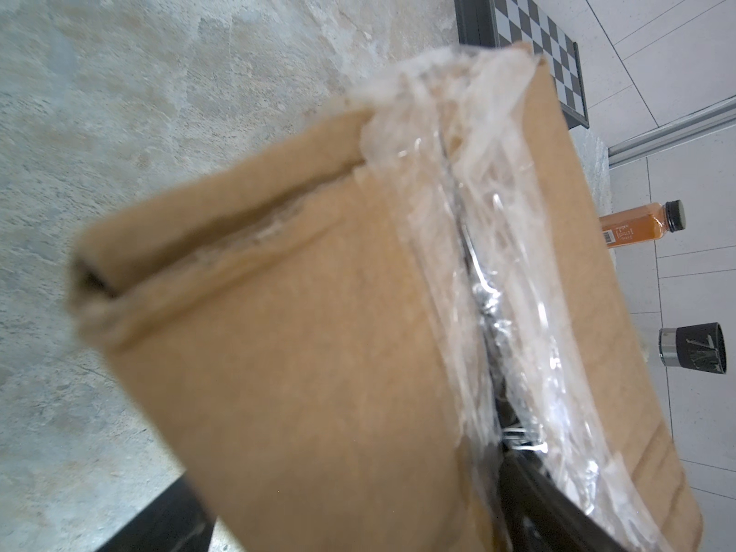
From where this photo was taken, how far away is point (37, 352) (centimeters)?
approximately 12.9 cm
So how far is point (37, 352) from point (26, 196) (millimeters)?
approximately 66 mm
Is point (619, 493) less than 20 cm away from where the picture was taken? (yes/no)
yes
